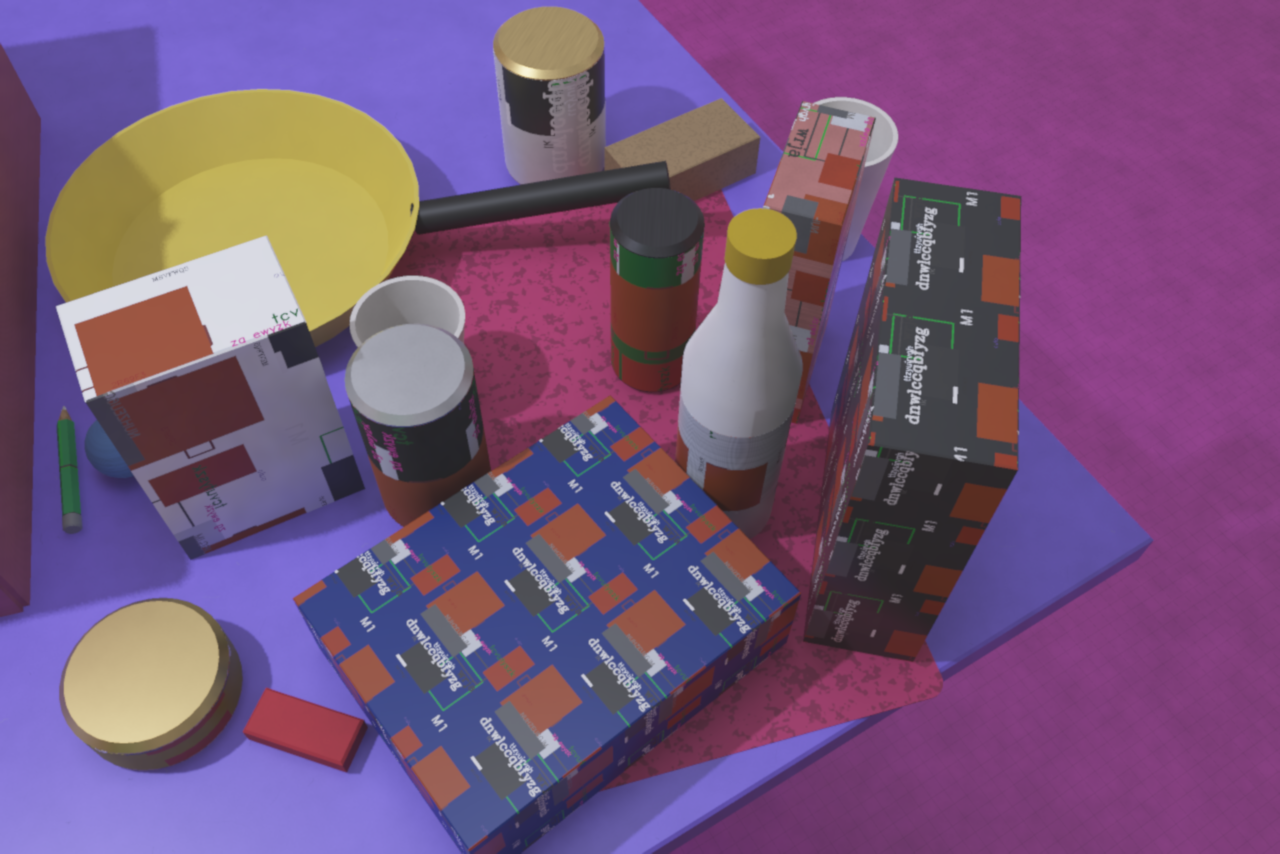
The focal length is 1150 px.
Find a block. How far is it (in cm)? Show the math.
Location: (306, 729)
Endpoints: (253, 712), (358, 747)
Span in pixels = √((358 − 253)² + (747 − 712)²) = 111 px
Physical span ≈ 5.9 cm
Distance = focal length × physical span ÷ span in pixels = 1150 × 5.9 ÷ 111 = 61.1 cm
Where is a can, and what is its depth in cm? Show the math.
Location: (551, 93)
Endpoints: (498, 98), (604, 87)
Span in pixels = √((604 − 498)² + (98 − 87)²) = 107 px
Physical span ≈ 7.2 cm
Distance = focal length × physical span ÷ span in pixels = 1150 × 7.2 ÷ 107 = 77.4 cm
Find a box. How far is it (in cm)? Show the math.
Location: (548, 627)
Endpoints: (384, 740), (719, 509)
Span in pixels = √((719 − 384)² + (740 − 509)²) = 407 px
Physical span ≈ 20.6 cm
Distance = focal length × physical span ÷ span in pixels = 1150 × 20.6 ÷ 407 = 58.2 cm
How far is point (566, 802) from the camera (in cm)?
56.6
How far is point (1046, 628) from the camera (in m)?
1.584
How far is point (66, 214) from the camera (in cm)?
76.1
